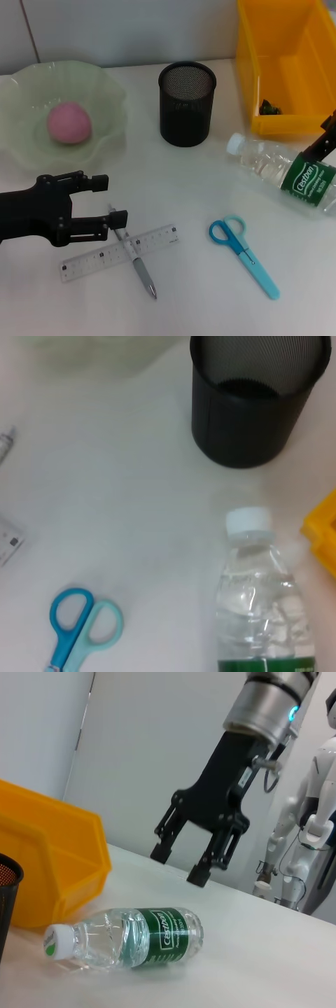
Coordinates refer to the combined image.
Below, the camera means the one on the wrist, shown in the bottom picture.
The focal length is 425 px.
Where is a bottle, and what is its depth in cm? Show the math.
Location: (125, 937)
Edges: (121, 907), (124, 968)
Span in pixels = sqrt((124 - 121)^2 + (968 - 907)^2) = 61 px
Real span ≈ 6.1 cm
Distance from the camera = focal length * real span / span in pixels = 425 * 6.1 / 61 = 42.5 cm
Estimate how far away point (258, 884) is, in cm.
232.5
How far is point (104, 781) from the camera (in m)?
0.89
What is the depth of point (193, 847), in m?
0.86
